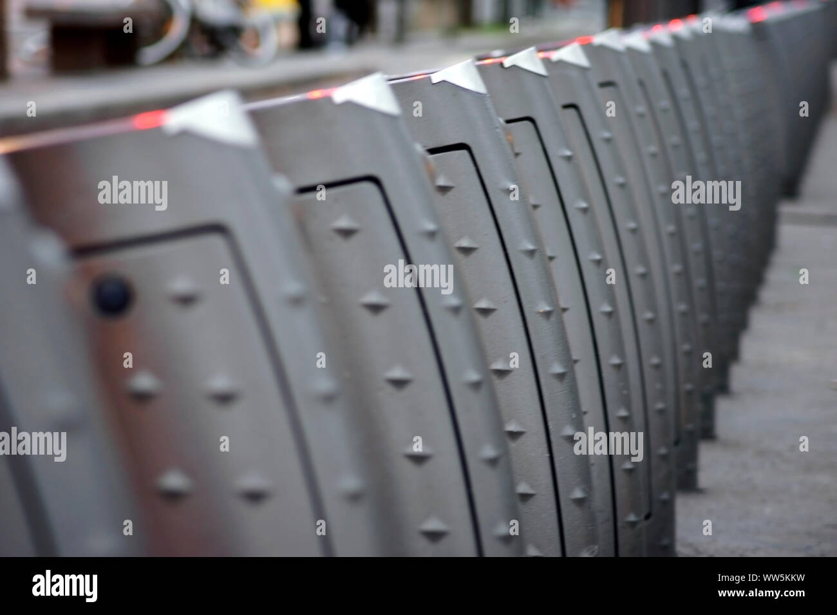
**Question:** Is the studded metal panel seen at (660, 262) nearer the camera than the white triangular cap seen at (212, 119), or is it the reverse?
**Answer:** The white triangular cap is closer.

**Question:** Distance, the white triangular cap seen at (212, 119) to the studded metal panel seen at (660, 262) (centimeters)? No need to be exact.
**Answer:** My estimate is 128 centimeters.

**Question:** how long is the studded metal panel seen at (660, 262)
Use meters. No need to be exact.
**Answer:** Around 0.66 meters, longest side.

